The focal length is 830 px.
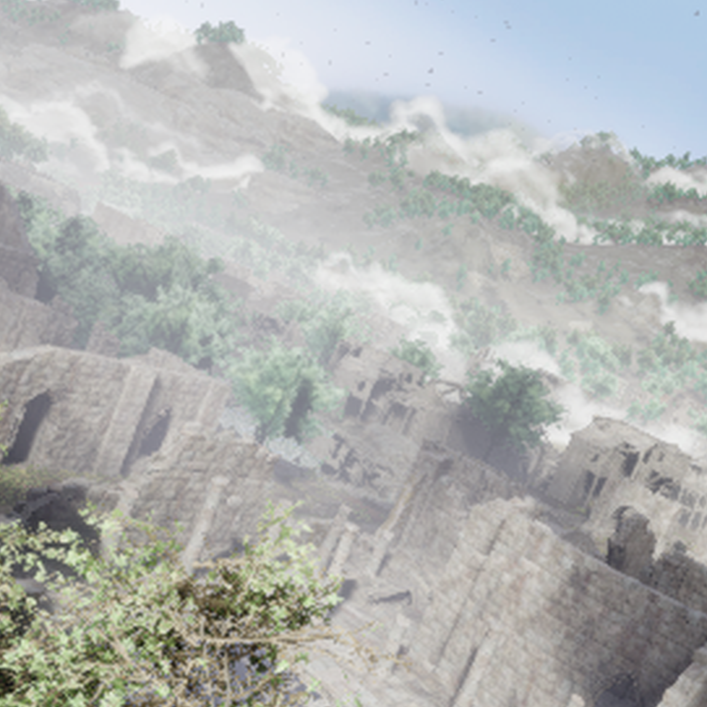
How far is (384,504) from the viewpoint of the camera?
195 ft

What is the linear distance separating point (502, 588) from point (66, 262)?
60.2 metres

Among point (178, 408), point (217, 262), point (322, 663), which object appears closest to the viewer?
point (322, 663)

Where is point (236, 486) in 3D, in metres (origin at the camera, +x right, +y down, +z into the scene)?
(-4.46, 5.55, 34.48)

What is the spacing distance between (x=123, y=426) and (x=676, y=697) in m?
31.7

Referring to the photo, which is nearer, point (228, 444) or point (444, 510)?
point (228, 444)

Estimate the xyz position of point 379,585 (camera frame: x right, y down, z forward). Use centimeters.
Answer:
(127, 1046, 3651)

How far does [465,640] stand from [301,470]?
106 ft

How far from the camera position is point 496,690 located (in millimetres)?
28488

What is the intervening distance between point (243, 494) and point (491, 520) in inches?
424

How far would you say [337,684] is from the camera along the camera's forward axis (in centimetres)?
2609

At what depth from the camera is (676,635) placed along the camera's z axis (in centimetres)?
2485

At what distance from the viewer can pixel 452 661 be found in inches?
1180

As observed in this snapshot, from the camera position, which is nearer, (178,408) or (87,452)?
(87,452)

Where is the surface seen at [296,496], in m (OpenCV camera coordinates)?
(-3.33, 9.41, 53.83)

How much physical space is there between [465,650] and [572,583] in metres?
5.08

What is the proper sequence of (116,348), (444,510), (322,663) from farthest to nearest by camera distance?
(116,348), (444,510), (322,663)

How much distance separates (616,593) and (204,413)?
27.6 meters

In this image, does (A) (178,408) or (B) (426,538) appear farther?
(A) (178,408)

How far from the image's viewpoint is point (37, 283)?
217 ft

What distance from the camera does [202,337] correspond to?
57.8 m

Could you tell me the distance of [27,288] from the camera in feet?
200

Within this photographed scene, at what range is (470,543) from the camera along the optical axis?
30.0 m
